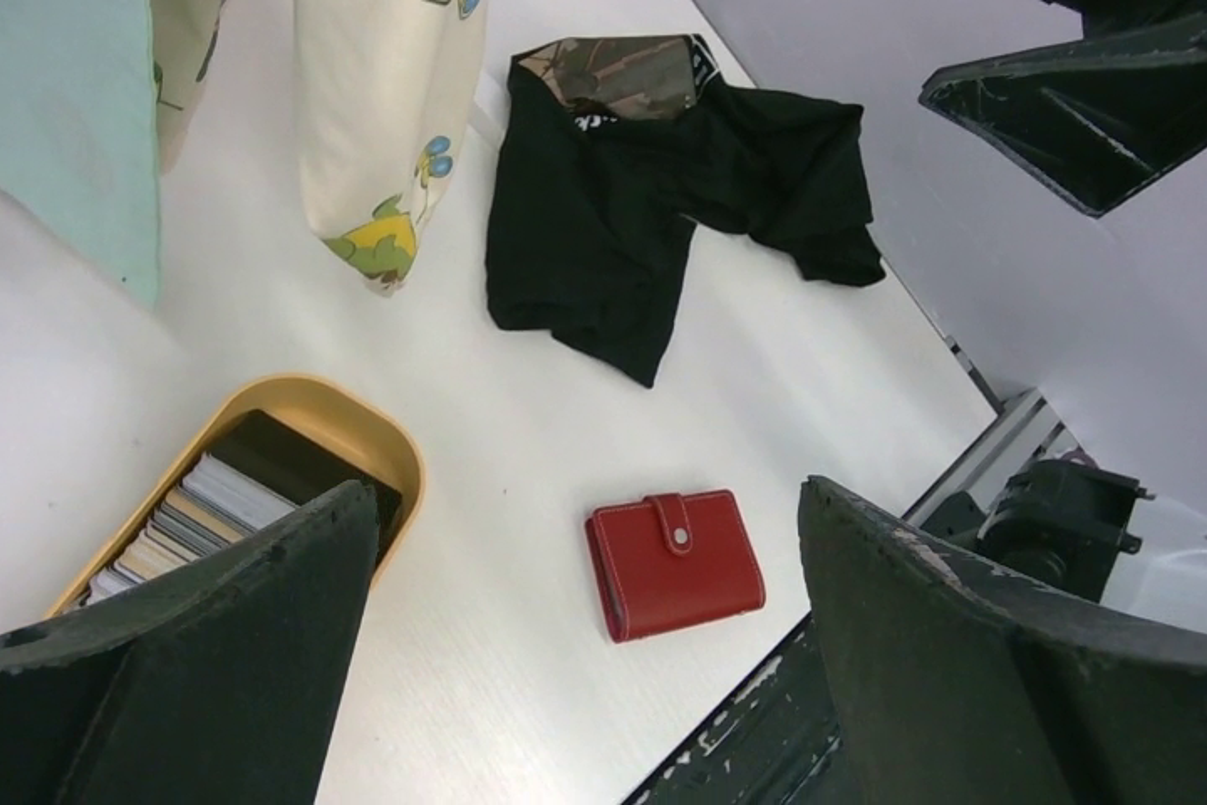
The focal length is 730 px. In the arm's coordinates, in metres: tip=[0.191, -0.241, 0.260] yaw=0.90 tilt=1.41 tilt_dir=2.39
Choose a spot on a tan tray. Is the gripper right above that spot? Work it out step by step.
Tan tray: at (299, 398)
Going straight down, the gripper lands at: (366, 673)
Gap right in the picture ≈ -0.056 m
Gap up in the picture ≈ 0.124 m
Picture right, in the arm's axes = (cos(yaw), sin(yaw)) = (cos(0.90), sin(0.90)) = (0.622, 0.783)
Picture up, in the arm's axes = (-sin(yaw), cos(yaw)) = (-0.783, 0.622)
Move = gap right × picture right + gap up × picture up = -0.056 × (0.622, 0.783) + 0.124 × (-0.783, 0.622) = (-0.132, 0.033) m
New position = tip + move = (0.191, -0.241) + (-0.132, 0.033) = (0.059, -0.208) m
Length of the move = √((-0.132)² + 0.033²) = 0.136 m
Lined up (within 0.02 m)? 0.136 ≥ 0.02, so no
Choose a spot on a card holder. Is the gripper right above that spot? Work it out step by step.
Card holder: at (669, 545)
Going straight down, the gripper lands at: (366, 673)
Gap right in the picture ≈ 0.159 m
Gap up in the picture ≈ 0.078 m
Picture right, in the arm's axes = (cos(yaw), sin(yaw)) = (cos(0.90), sin(0.90)) = (0.622, 0.783)
Picture up, in the arm's axes = (-sin(yaw), cos(yaw)) = (-0.783, 0.622)
Move = gap right × picture right + gap up × picture up = 0.159 × (0.622, 0.783) + 0.078 × (-0.783, 0.622) = (0.038, 0.173) m
New position = tip + move = (0.191, -0.241) + (0.038, 0.173) = (0.229, -0.068) m
Length of the move = √(0.038² + 0.173²) = 0.177 m
Lined up (within 0.02 m)? 0.177 ≥ 0.02, so no
